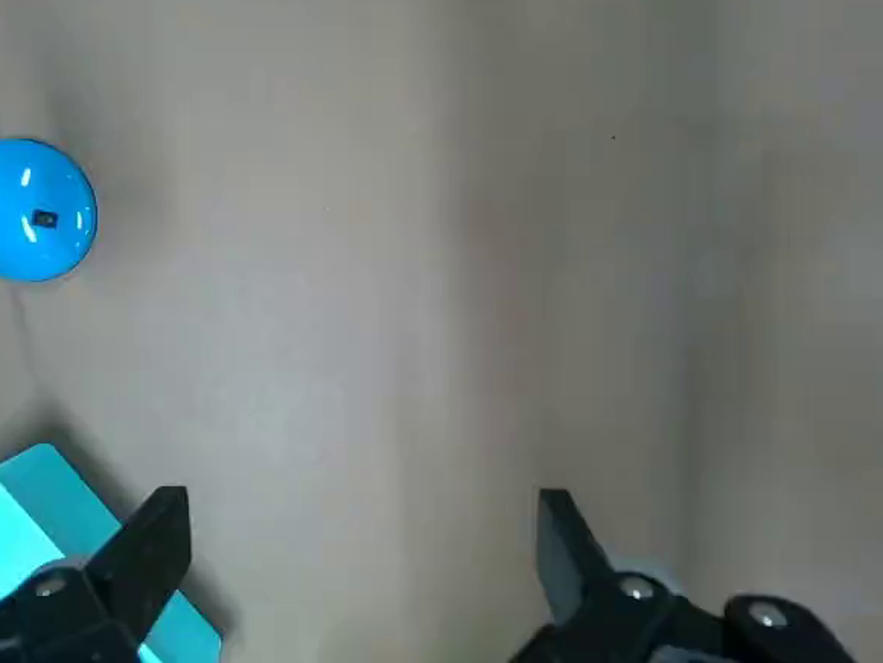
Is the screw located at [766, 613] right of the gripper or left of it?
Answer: Right, as far as I can tell.
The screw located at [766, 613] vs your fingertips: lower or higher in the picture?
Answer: In the picture, the screw located at [766, 613] appears lower than the fingertips.
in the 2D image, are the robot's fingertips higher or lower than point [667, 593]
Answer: The robot's fingertips are higher in the 2D image.
